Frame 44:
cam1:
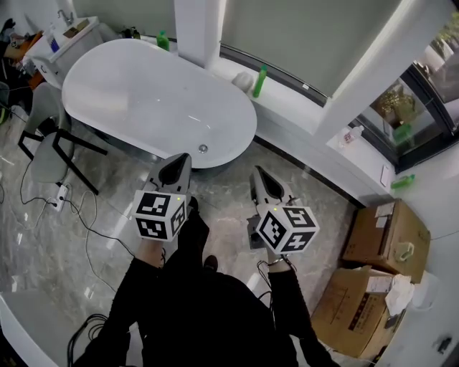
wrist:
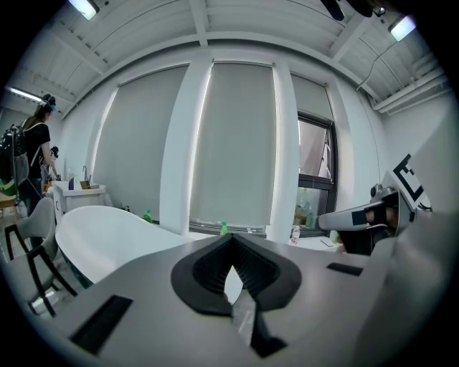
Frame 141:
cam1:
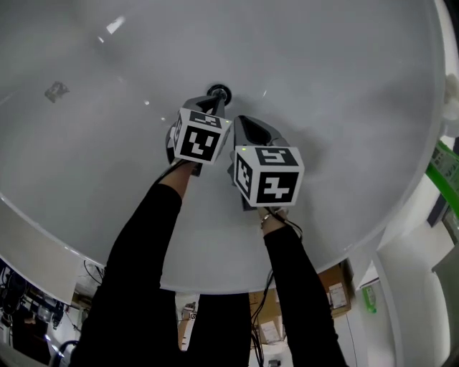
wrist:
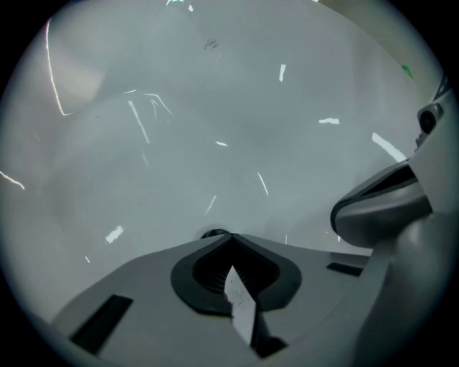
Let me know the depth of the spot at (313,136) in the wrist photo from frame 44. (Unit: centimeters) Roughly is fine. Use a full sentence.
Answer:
From where the picture was taken, the spot at (313,136) in the wrist photo from frame 44 is about 117 cm away.
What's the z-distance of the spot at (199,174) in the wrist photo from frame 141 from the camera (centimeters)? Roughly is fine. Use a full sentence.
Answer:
In camera coordinates, the spot at (199,174) in the wrist photo from frame 141 has a depth of 20 cm.
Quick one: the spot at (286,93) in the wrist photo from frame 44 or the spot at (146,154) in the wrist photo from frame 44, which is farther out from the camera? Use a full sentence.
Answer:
Of the spot at (146,154) in the wrist photo from frame 44 and the spot at (286,93) in the wrist photo from frame 44, the one sitting further away is the spot at (146,154) in the wrist photo from frame 44.
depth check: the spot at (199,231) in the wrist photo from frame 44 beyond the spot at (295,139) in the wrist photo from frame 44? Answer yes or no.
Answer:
yes
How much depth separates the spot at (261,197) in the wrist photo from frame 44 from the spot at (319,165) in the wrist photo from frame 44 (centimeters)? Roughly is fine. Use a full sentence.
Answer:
The distance from the camera to the spot at (319,165) in the wrist photo from frame 44 exceeds that to the spot at (261,197) in the wrist photo from frame 44 by 26 cm.
